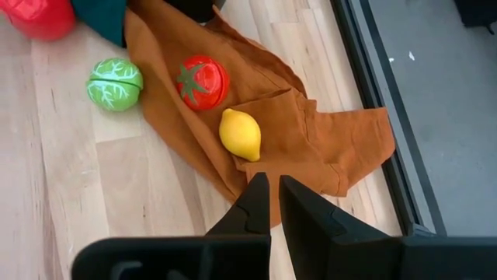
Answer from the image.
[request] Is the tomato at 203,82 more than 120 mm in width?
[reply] No.
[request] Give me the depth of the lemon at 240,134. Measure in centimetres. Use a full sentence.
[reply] Along the camera's viewing axis, the lemon at 240,134 is 25.9 cm out.
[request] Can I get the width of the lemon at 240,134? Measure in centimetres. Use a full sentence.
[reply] The real-world width of the lemon at 240,134 is close to 4.3 cm.
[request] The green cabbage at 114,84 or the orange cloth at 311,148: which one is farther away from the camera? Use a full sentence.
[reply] Of the green cabbage at 114,84 and the orange cloth at 311,148, the more remote from the camera is the orange cloth.
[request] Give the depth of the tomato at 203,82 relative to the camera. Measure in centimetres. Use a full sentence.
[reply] The tomato at 203,82 sits 24.5 cm from the camera.
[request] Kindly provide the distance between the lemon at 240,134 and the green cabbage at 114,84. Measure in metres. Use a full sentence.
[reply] The estimated distance from the green cabbage at 114,84 to the lemon at 240,134 is 0.128 m.
